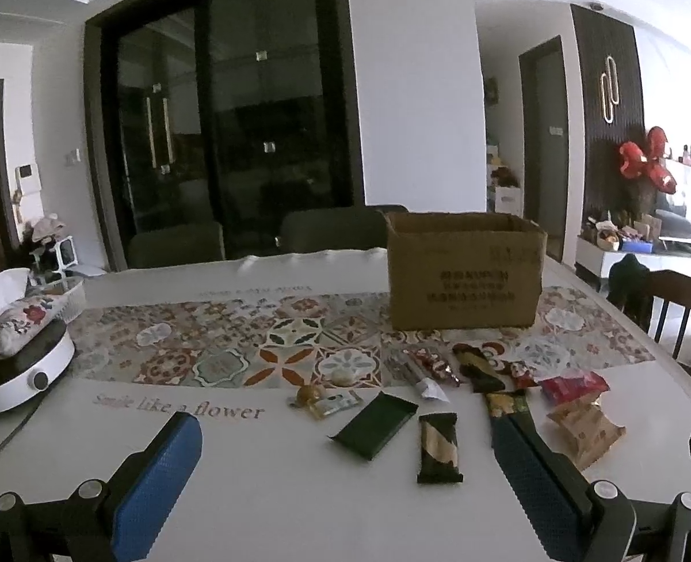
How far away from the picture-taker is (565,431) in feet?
0.899

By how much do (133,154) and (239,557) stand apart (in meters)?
2.155

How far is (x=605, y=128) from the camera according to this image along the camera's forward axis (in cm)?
196.4

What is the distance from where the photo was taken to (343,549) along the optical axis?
209mm

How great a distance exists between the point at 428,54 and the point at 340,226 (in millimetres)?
1061

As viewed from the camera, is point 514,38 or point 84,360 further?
point 514,38

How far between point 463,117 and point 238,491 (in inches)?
65.26

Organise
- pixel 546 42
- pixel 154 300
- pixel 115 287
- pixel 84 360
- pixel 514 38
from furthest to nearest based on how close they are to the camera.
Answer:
pixel 514 38
pixel 546 42
pixel 115 287
pixel 154 300
pixel 84 360

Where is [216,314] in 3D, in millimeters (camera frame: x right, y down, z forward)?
(-243, 60, 631)

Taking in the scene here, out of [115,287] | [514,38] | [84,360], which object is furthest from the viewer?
[514,38]

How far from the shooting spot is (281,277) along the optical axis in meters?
0.790

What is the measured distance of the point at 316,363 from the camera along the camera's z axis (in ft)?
1.497

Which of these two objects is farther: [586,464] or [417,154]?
[417,154]

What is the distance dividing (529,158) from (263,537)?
3877 millimetres

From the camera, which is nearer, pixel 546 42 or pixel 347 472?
pixel 347 472

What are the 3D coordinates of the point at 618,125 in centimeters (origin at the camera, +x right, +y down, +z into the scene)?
(207.2, -126.1, 192.5)

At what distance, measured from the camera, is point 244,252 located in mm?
1863

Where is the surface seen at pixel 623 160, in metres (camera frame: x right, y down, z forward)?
(2.109, -0.991, 1.978)

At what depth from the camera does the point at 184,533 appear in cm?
21.8

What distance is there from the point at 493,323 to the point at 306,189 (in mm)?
1399

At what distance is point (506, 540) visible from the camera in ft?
0.637

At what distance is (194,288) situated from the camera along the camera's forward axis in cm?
78.5

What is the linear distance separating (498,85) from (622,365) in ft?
13.742
